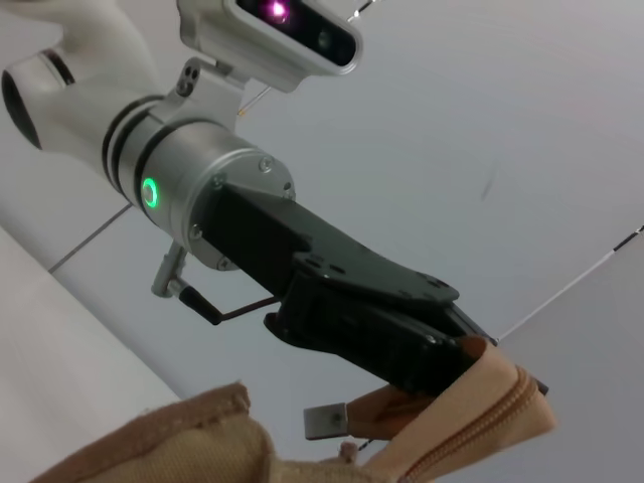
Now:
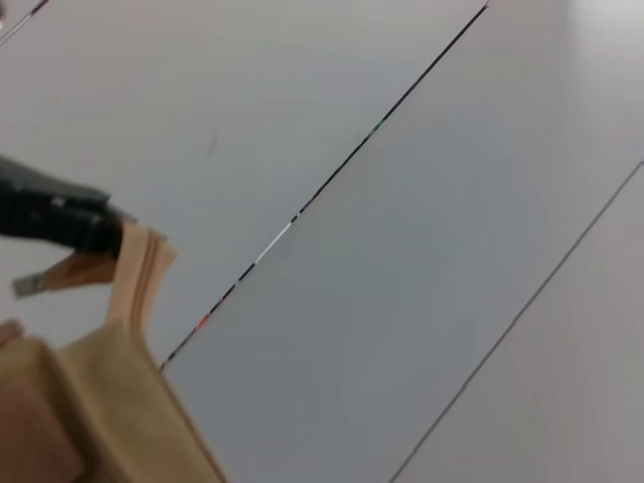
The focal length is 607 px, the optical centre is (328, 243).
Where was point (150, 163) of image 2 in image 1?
[414, 203]
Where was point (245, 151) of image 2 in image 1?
[522, 200]
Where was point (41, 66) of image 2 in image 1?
[325, 94]
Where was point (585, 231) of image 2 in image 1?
out of view
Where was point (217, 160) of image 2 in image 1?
[488, 207]
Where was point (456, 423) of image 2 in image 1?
out of view
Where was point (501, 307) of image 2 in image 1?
out of view
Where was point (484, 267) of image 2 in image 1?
out of view
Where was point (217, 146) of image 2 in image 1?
[491, 191]
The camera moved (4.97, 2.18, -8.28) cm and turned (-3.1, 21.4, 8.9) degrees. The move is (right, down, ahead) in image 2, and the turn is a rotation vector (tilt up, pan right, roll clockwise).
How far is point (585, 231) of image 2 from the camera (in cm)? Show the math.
Same point in image 1: out of view, so can't triangulate
Estimated depth ~ 64.9 cm
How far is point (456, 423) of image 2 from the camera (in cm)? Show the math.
Same point in image 1: out of view, so can't triangulate
Estimated depth ~ 61.1 cm
